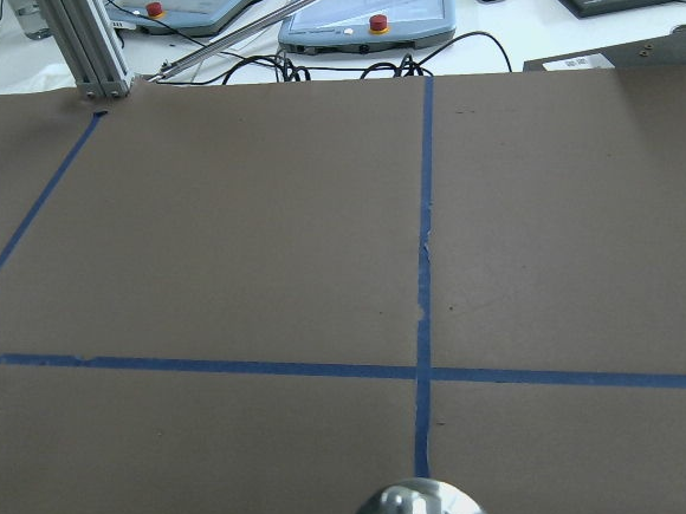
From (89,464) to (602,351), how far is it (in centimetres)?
36.4

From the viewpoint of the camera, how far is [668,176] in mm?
498

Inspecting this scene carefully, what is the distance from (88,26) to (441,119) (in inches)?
16.17

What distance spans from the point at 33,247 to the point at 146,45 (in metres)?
0.632

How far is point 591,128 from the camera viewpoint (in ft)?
1.821

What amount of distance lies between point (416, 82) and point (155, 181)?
12.60 inches

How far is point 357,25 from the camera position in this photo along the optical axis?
917 mm

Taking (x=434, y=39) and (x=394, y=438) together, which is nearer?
(x=394, y=438)

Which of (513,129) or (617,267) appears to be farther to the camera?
(513,129)

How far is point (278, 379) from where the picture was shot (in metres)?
0.400

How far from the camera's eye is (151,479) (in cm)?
36.0

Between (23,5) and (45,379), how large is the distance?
0.935 m

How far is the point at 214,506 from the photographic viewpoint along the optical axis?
1.131 feet

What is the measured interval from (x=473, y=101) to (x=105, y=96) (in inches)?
17.65

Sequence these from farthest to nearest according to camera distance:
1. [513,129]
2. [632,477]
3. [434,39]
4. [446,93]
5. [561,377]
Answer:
1. [434,39]
2. [446,93]
3. [513,129]
4. [561,377]
5. [632,477]

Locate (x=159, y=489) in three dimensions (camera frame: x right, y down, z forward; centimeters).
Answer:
(-11.9, 15.1, 35.5)

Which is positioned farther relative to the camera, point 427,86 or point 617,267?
point 427,86

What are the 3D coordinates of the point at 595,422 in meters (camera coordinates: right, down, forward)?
(0.164, 0.108, 0.356)

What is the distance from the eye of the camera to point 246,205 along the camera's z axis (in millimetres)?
532

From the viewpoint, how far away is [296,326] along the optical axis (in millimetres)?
430

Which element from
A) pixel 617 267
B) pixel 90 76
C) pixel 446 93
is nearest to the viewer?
pixel 617 267

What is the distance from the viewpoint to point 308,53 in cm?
92.0

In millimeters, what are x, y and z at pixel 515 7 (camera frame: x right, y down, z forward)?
(304, -441, 961)
